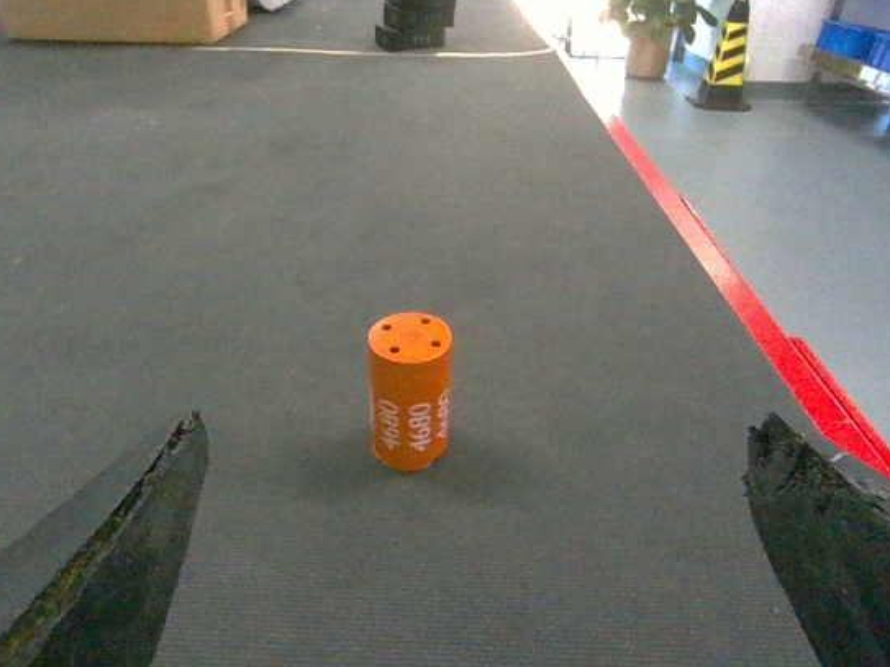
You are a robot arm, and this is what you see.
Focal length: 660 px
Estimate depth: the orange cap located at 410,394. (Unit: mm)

343

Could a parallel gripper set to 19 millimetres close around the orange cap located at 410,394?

no

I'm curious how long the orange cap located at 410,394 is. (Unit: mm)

90

